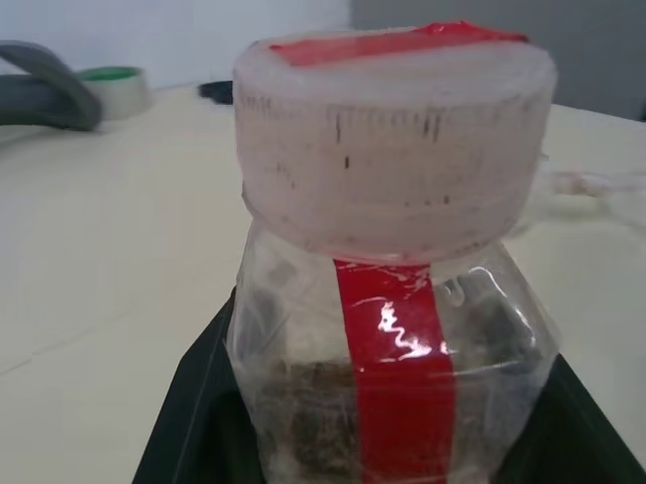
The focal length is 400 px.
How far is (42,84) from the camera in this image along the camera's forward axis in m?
0.403

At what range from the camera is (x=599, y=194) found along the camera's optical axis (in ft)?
1.083

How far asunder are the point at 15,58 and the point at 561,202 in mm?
523

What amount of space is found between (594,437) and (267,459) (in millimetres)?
50

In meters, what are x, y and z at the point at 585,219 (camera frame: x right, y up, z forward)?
(0.206, 0.020, 0.305)

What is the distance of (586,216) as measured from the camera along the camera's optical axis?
308 mm

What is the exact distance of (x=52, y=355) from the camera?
0.198 meters

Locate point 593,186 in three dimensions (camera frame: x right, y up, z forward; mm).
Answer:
(229, 50, 330)

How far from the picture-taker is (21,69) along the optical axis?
394 mm

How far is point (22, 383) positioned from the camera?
7.25 inches

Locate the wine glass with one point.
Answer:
(590, 187)

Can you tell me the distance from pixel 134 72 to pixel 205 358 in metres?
0.545

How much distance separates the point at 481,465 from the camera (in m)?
0.064

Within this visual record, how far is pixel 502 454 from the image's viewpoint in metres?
0.064
